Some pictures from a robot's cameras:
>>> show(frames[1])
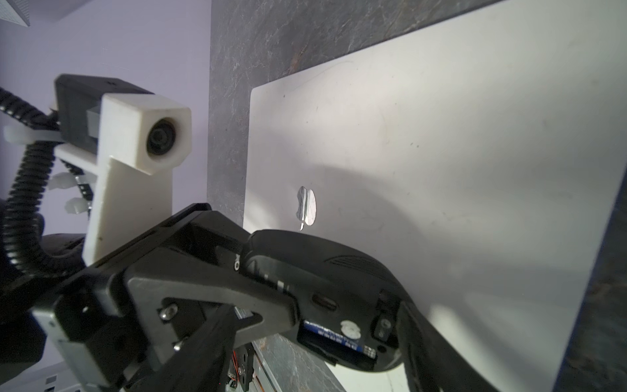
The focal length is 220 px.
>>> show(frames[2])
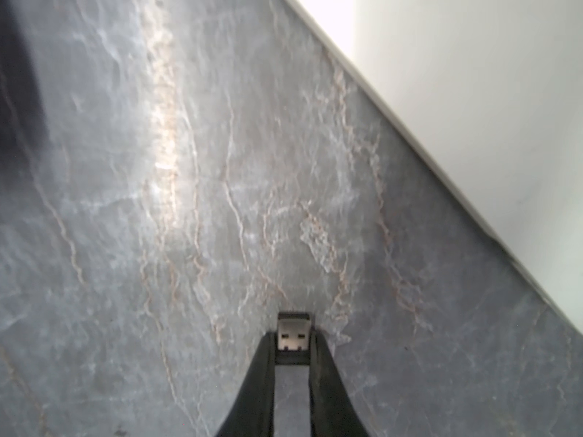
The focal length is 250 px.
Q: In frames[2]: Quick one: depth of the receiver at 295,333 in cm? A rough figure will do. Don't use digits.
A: nine centimetres
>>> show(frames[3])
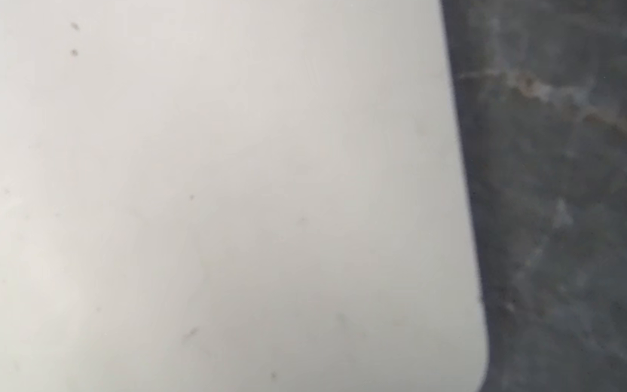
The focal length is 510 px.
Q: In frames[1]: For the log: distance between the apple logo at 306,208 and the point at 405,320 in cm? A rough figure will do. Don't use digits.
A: eleven centimetres
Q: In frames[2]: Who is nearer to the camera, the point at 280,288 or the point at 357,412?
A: the point at 280,288
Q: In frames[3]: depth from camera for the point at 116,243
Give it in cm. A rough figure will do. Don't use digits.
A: eight centimetres
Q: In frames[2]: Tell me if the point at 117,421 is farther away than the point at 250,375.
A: yes
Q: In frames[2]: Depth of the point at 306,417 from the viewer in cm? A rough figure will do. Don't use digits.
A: eleven centimetres
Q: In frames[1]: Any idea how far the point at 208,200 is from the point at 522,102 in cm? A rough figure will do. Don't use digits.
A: fifty-seven centimetres
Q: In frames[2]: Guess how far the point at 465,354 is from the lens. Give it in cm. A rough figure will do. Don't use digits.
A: ten centimetres
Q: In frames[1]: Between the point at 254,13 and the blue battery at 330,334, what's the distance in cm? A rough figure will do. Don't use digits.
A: thirty-seven centimetres
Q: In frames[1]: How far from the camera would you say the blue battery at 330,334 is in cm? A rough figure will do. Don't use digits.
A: eleven centimetres
